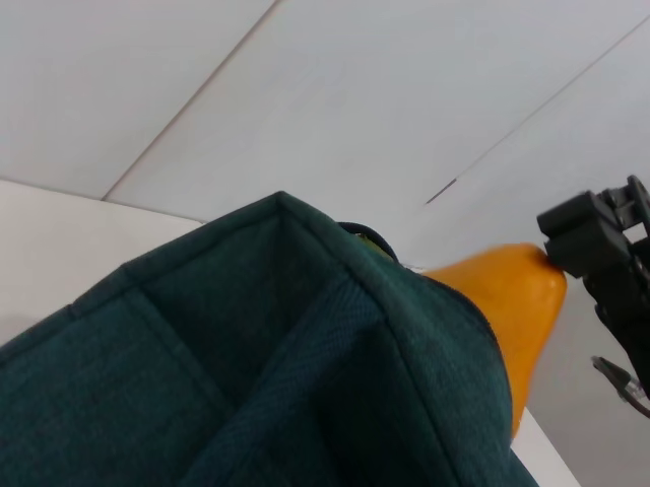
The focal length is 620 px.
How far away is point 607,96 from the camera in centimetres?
71.5

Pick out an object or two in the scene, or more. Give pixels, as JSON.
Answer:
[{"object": "pear", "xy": [513, 303]}]

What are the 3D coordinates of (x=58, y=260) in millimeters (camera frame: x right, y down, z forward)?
(-156, 8, 374)

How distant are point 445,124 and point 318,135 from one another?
149mm

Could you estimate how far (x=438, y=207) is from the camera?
2.426 feet

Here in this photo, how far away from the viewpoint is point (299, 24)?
1.280 ft

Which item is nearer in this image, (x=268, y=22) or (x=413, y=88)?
(x=268, y=22)

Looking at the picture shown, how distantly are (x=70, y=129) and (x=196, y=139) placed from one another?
87mm

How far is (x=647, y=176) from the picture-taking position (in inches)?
42.08

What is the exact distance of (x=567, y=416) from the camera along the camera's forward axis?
159.9 cm

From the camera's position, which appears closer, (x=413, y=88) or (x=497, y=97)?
(x=413, y=88)

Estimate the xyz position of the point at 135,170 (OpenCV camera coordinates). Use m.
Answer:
(-0.126, -0.052, 0.430)

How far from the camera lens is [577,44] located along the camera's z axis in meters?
0.581

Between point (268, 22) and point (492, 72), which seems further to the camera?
point (492, 72)

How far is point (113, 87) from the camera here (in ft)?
1.186

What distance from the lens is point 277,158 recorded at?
49.7 centimetres

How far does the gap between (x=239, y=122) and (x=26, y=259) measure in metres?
0.167

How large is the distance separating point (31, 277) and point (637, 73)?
0.662 meters
